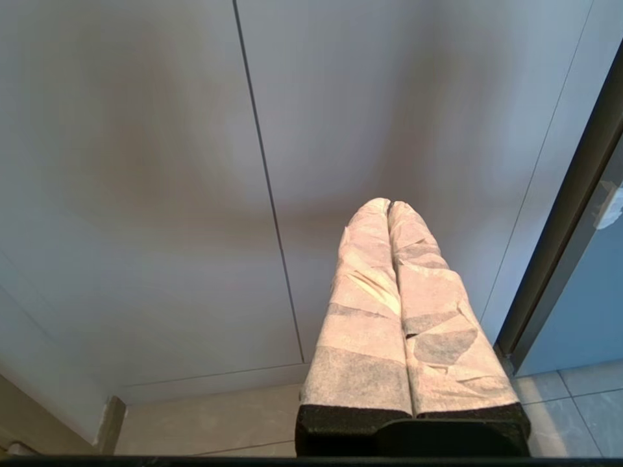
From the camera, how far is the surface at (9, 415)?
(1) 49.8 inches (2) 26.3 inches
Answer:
2
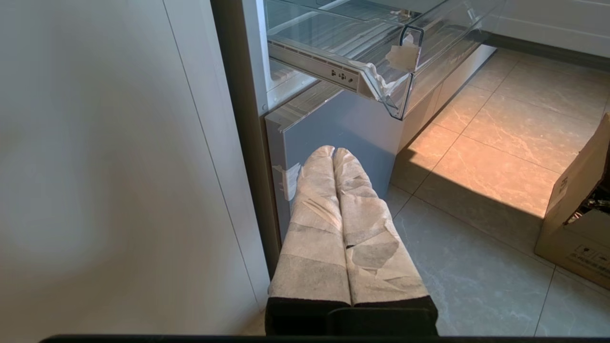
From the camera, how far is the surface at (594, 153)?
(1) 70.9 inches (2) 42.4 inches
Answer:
2
